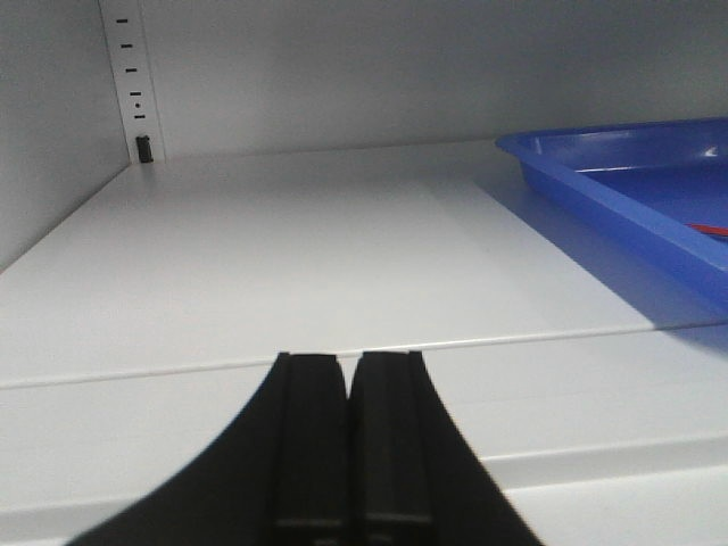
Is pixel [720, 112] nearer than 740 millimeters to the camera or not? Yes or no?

yes

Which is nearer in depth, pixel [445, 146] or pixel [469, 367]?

pixel [469, 367]

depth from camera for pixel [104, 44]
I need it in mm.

467 millimeters

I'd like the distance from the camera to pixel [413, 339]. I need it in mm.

211 millimeters

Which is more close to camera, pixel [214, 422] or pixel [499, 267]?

pixel [214, 422]

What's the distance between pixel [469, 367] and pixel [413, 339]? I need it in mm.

26 millimeters

